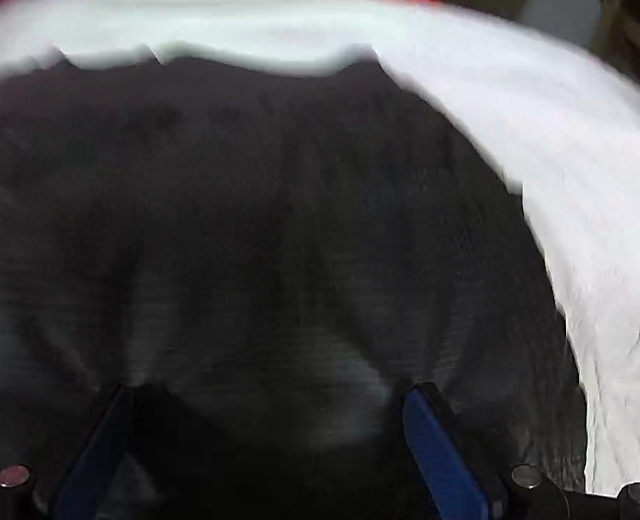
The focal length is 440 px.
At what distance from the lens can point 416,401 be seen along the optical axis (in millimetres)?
110

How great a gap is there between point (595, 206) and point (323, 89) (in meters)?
0.20

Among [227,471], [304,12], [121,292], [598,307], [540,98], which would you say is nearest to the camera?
[227,471]

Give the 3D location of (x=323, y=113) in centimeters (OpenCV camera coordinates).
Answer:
(0.3, -8.0, 23.1)

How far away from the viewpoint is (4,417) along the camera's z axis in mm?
101

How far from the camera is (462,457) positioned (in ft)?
0.27

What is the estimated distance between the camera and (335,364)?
5.18 inches

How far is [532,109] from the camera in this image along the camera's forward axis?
32.4 centimetres

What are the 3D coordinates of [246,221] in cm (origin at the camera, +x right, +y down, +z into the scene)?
(-2.8, -1.5, 16.4)

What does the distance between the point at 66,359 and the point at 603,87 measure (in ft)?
1.75

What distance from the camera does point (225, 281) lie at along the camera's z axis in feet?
0.48

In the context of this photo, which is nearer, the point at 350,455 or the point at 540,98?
the point at 350,455

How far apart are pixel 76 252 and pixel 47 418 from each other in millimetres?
64

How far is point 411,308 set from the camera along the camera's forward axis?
0.481ft

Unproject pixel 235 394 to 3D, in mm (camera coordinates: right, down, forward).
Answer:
(-24, 40, 122)

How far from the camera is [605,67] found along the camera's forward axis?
434mm

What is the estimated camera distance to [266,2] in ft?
1.34

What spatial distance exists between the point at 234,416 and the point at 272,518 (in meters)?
0.03

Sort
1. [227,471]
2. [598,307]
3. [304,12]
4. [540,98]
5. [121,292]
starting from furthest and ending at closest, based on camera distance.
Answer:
[304,12], [540,98], [598,307], [121,292], [227,471]

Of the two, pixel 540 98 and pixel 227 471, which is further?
pixel 540 98

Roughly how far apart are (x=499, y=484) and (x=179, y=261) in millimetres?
123

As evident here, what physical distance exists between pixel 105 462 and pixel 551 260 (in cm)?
23.4

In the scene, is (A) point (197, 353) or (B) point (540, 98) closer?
(A) point (197, 353)
